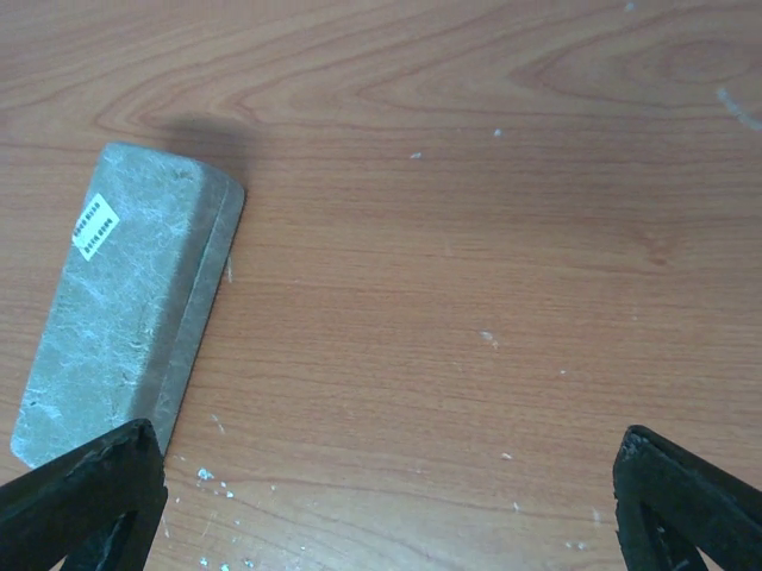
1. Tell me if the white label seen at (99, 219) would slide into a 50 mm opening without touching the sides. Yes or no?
Yes
